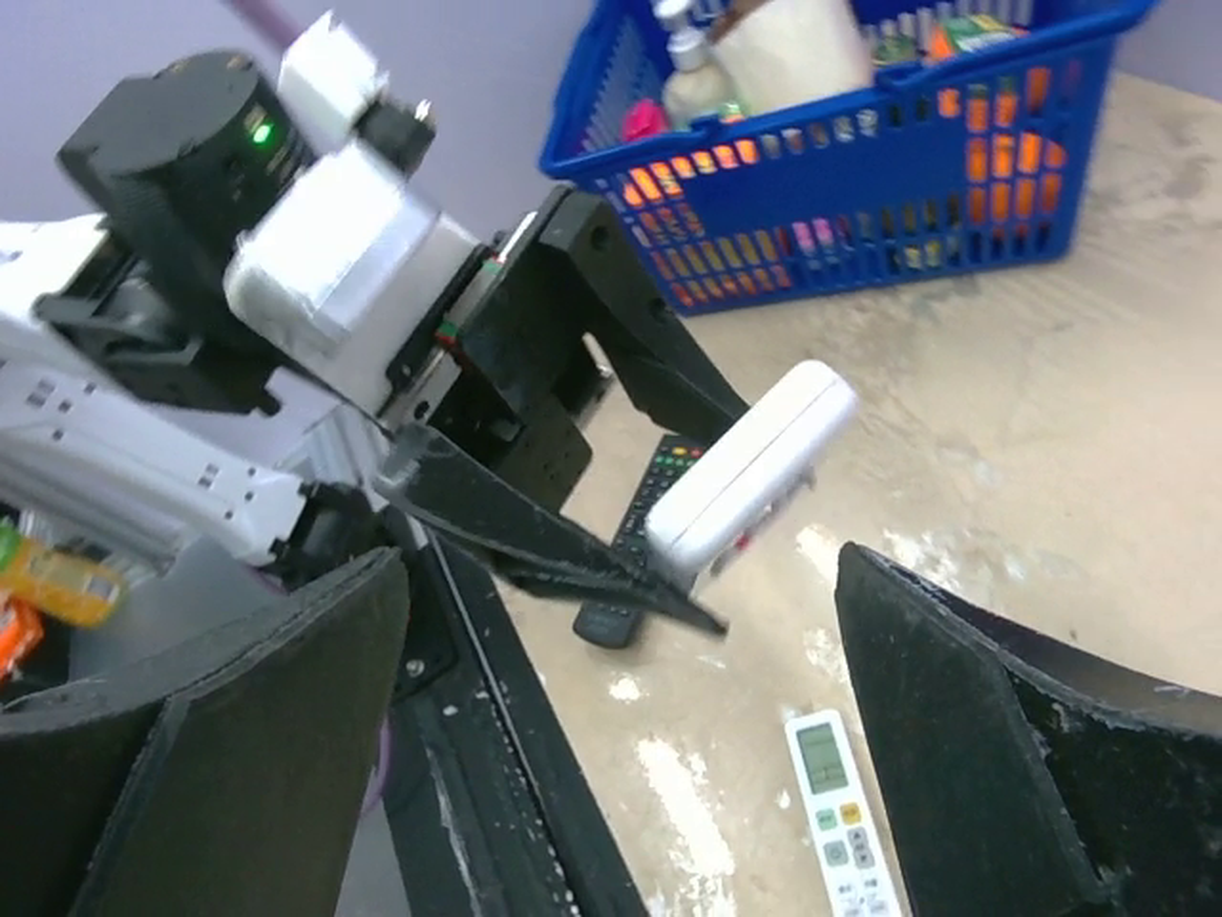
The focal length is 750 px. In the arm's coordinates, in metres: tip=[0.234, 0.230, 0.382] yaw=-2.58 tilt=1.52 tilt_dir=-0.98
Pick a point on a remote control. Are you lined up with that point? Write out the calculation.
Remote control: pixel (860, 883)
Where the gripper would land if lowered straight down: (889, 853)
Offset right in the image: about -0.016 m
Offset up in the image: about -0.016 m
Image right, in the arm's axes = (cos(yaw), sin(yaw)) = (cos(-2.58), sin(-2.58)) = (-0.846, -0.533)
Image up, in the arm's axes = (-sin(yaw), cos(yaw)) = (0.533, -0.846)
Move = offset right * image right + offset up * image up = -0.016 * (-0.846, -0.533) + (-0.016) * (0.533, -0.846) = (0.005, 0.022) m
New position = tip + move = (0.234, 0.230) + (0.005, 0.022) = (0.239, 0.252) m
Length of the move = sqrt(0.005^2 + 0.022^2) = 0.023 m
Lined up (within 0.02 m)? 0.023 >= 0.02, so no
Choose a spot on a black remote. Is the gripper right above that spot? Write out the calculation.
Black remote: pixel (604, 625)
Where the gripper would land if lowered straight down: (889, 853)
Offset right in the image: about -0.167 m
Offset up in the image: about 0.156 m
Image right, in the arm's axes = (cos(yaw), sin(yaw)) = (cos(-2.58), sin(-2.58)) = (-0.846, -0.533)
Image up, in the arm's axes = (-sin(yaw), cos(yaw)) = (0.533, -0.846)
Move = offset right * image right + offset up * image up = -0.167 * (-0.846, -0.533) + 0.156 * (0.533, -0.846) = (0.224, -0.043) m
New position = tip + move = (0.234, 0.230) + (0.224, -0.043) = (0.458, 0.187) m
Length of the move = sqrt(0.224^2 + (-0.043)^2) = 0.228 m
Lined up (within 0.02 m)? 0.228 >= 0.02, so no
